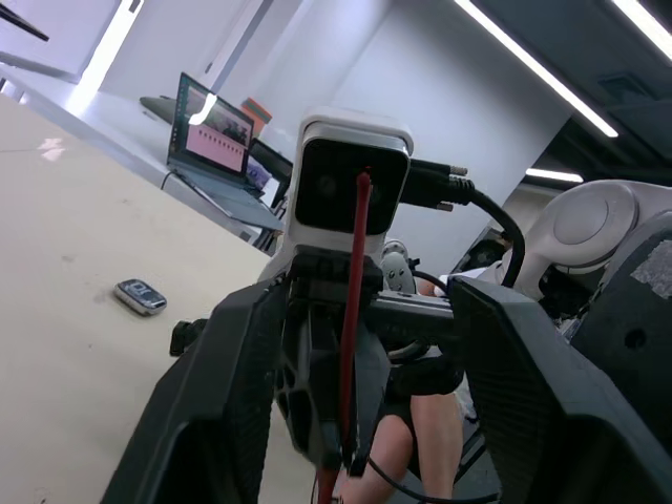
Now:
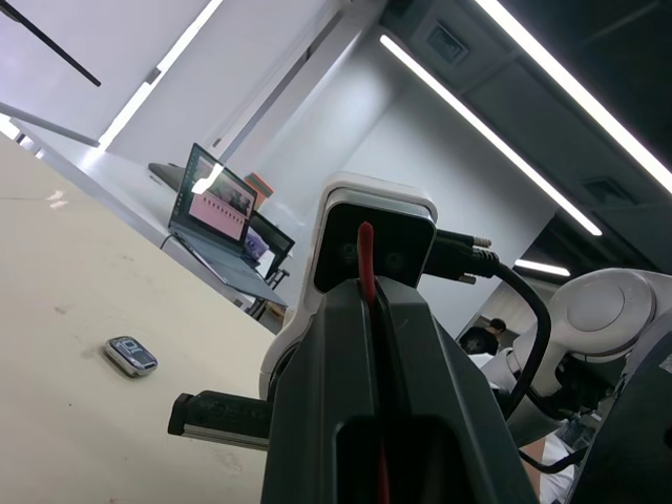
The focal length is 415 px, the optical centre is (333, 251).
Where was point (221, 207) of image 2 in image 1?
[218, 139]
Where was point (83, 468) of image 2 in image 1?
[107, 399]
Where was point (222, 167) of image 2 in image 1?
[214, 97]
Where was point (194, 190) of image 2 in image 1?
[191, 122]
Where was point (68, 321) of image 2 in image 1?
[76, 269]
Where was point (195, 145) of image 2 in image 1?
[183, 75]
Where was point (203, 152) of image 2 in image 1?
[192, 82]
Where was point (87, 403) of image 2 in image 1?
[104, 343]
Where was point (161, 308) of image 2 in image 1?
[166, 248]
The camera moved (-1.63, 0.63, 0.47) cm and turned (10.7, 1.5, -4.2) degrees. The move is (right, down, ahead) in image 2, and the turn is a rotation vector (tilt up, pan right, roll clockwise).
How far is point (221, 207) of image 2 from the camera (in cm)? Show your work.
In image 1: (218, 139)
Lens distortion: small
With the camera's turn undone = (218, 139) rotated by (-10.7, -1.5, 4.2) degrees = (216, 210)
Parallax in x = 216 − 221 = -5 px, too small to triangulate
Depth by eye ≈ 117.8 cm
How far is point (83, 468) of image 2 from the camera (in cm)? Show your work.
In image 1: (107, 399)
Lens distortion: small
With the camera's turn undone = (107, 399) rotated by (-10.7, -1.5, 4.2) degrees = (58, 477)
Parallax in x = 58 − 83 = -25 px
Pixels from centre = 58 − 333 = -275 px
Depth = (focal length × move right − pixels from centre × move ahead) ÷ parallax = (415 × (-1.63) − (-275) × 0.47) ÷ (-25) = (-676.45 − (-129.25)) ÷ (-25) = -547.2 ÷ (-25) = 21.9 cm
